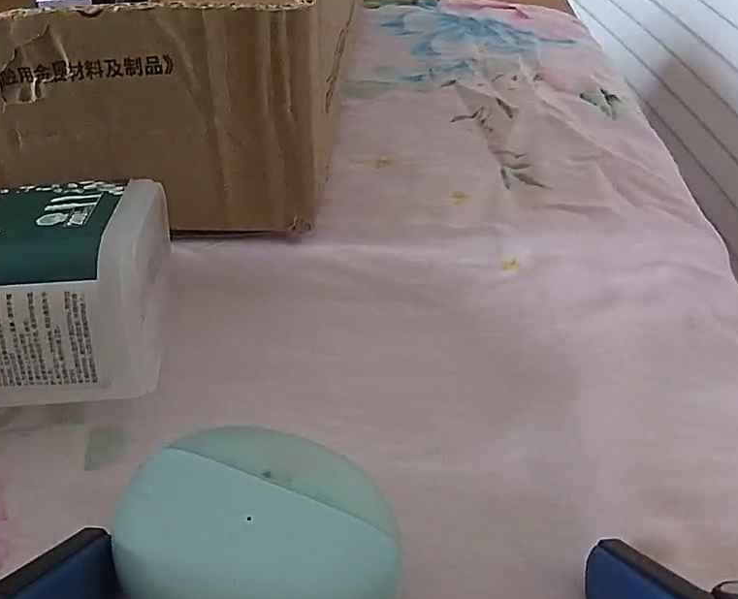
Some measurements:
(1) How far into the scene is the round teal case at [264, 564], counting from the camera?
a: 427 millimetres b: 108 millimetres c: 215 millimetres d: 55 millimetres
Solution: b
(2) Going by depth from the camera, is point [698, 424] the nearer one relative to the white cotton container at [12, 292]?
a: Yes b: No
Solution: b
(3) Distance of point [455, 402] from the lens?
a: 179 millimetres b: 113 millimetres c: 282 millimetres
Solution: a
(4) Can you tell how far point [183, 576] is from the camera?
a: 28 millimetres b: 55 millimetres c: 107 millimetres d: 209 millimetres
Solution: c
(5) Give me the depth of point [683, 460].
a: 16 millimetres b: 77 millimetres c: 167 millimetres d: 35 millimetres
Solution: c
